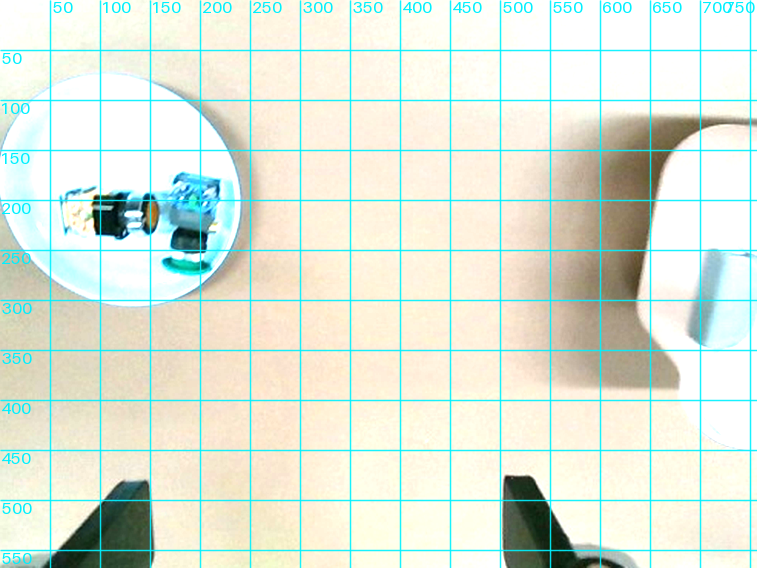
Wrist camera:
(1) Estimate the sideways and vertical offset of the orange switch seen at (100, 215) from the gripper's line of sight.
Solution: 198 mm left; 74 mm up
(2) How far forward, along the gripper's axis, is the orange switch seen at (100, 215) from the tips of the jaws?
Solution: 302 mm
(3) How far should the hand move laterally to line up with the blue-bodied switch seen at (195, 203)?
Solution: 125 mm left
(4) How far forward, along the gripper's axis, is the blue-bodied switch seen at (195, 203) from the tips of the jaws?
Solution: 307 mm
